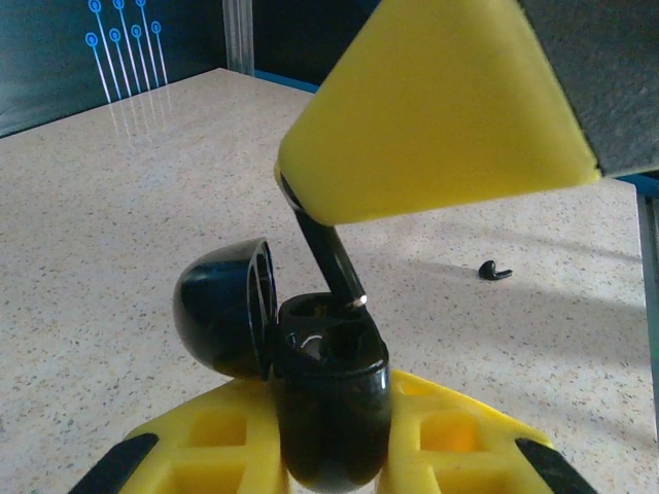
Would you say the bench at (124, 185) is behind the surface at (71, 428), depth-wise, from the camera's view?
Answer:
yes
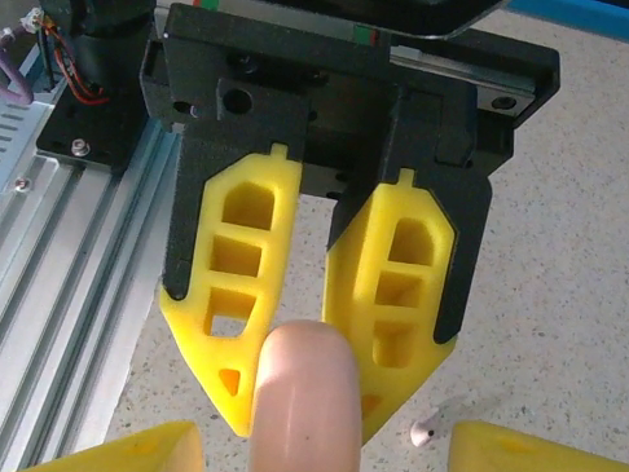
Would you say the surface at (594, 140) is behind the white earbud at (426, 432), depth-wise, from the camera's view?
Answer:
yes
